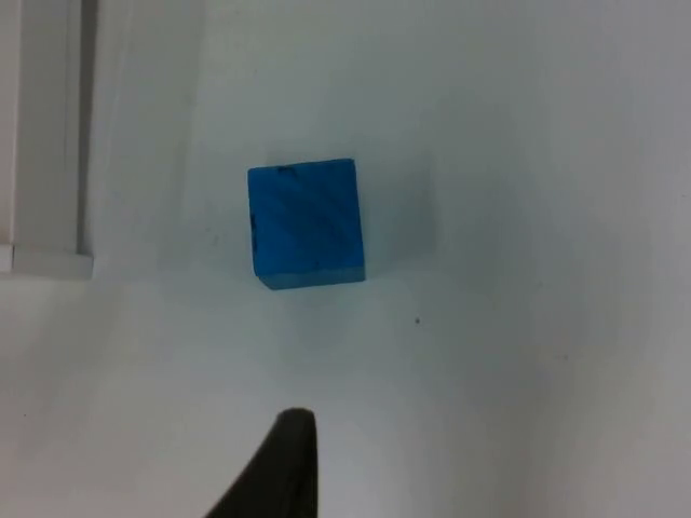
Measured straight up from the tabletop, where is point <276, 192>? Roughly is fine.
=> Its height is 5 cm.
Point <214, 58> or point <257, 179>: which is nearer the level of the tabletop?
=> It's point <214, 58>.
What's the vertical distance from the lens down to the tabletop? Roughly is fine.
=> The camera is at 34 cm.
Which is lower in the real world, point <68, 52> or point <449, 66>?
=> Point <449, 66> is lower.
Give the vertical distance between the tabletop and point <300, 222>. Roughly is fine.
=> It's 5 cm up.
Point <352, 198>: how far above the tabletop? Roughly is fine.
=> Its height is 5 cm.
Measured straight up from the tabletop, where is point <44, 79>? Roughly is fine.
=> Its height is 4 cm.
